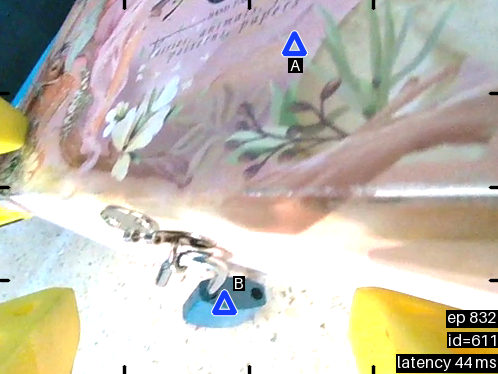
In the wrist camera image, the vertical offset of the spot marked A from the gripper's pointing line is 51 millimetres up.
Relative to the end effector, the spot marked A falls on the right.
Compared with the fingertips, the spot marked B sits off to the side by 5 millimetres right.
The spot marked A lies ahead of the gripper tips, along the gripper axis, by 25 millimetres.
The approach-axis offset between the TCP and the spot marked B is 44 millimetres.
